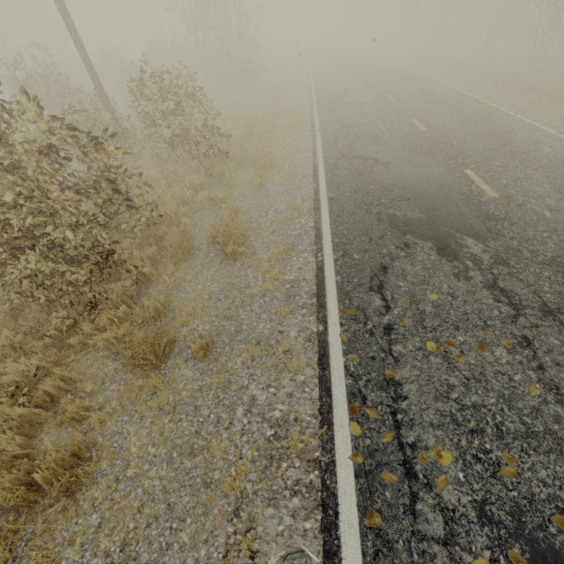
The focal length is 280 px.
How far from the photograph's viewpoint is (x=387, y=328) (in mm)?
3961

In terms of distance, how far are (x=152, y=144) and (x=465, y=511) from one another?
35.4 feet

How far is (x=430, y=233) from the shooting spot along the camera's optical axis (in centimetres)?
539

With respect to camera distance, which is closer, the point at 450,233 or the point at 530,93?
the point at 450,233

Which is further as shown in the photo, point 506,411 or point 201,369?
point 201,369

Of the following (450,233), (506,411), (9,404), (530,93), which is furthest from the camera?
(530,93)

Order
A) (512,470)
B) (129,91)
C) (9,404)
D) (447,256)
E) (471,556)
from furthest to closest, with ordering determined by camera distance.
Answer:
1. (129,91)
2. (447,256)
3. (9,404)
4. (512,470)
5. (471,556)

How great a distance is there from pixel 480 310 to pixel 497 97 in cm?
1465

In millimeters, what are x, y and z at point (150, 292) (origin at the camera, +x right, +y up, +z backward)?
(-2528, -194, -5410)

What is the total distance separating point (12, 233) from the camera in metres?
4.37

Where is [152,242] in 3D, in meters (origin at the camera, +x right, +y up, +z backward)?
(-3.04, 0.92, -6.60)

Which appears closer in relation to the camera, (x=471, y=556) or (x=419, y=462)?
(x=471, y=556)

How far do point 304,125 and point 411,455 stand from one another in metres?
13.0

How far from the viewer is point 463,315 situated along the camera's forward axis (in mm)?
3941

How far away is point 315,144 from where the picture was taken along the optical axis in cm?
1029

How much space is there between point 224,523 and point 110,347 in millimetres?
2802

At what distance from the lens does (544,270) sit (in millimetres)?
4359

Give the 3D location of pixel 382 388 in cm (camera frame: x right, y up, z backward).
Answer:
(119, -126, -336)

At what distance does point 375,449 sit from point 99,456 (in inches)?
123

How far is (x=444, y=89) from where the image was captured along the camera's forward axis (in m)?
14.4

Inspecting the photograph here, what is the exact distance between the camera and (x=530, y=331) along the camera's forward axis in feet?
11.9

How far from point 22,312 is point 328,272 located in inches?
219

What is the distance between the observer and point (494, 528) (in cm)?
235
